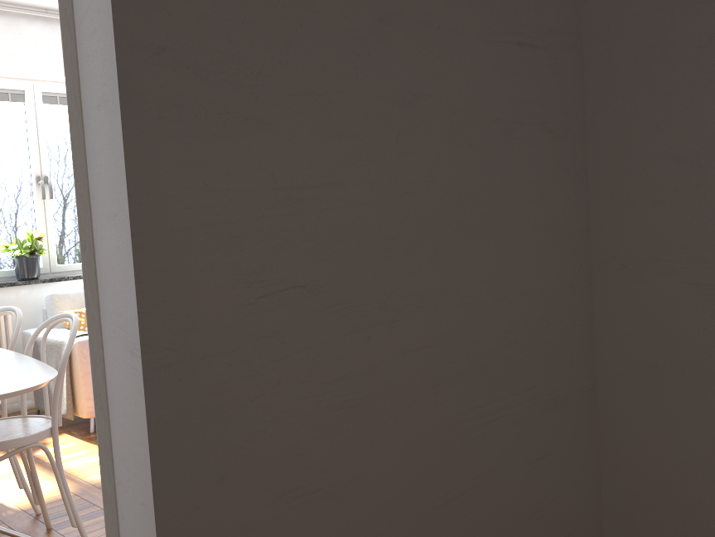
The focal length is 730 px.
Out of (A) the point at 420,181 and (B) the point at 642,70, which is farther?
(B) the point at 642,70

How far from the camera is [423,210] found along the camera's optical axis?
1259 millimetres

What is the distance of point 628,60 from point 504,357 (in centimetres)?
69

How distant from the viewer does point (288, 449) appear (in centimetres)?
105

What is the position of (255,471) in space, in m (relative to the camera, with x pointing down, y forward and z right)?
(0.28, 1.01, -0.14)

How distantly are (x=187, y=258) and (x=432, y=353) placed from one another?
508mm

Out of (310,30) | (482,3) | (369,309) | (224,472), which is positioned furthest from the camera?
(482,3)

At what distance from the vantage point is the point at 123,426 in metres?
0.95

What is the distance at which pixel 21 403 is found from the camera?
9.76ft

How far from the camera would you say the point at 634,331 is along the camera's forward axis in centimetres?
160

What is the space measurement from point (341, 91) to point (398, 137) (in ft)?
0.45

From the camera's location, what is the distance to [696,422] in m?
1.52

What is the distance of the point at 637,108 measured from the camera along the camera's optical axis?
5.10 ft

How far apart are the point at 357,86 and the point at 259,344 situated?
43 centimetres

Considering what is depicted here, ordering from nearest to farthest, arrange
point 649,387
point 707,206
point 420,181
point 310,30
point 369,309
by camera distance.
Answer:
point 310,30, point 369,309, point 420,181, point 707,206, point 649,387

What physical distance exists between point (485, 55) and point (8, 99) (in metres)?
5.10

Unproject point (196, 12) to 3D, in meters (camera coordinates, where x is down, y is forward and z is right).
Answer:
(-0.33, 0.95, -0.21)

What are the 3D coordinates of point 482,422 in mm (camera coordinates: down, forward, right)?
(289, 1377, 235)

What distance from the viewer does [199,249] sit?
0.95 metres

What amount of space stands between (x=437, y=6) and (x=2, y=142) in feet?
16.7

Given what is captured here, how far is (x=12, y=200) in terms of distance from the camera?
555 cm

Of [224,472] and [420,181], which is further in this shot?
[420,181]

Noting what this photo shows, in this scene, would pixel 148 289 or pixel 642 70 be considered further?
pixel 642 70
